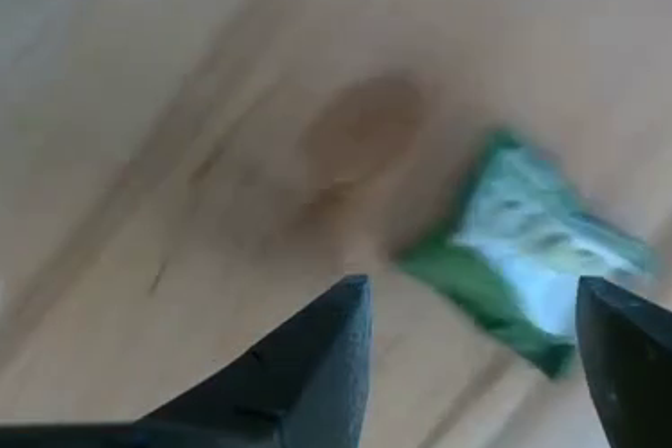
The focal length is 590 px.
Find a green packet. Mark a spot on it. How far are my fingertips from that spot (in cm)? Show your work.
Where the fingertips would meet: at (481, 297), depth ~ 10.9 cm
Green packet: at (507, 256), depth ~ 11.6 cm
Forward = object depth - fingertip depth = 11.6 - 10.9 = 0.7 cm
Right of the fingertips ~ 0.6 cm
Down from the fingertips ~ -0.7 cm
Straight-line distance = sqrt(forward**2 + right**2 + down**2) = sqrt(0.7**2 + 0.6**2 + (-0.7)**2) = 1.2 cm
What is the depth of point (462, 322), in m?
0.122
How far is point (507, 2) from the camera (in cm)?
11.2
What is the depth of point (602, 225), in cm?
12.6
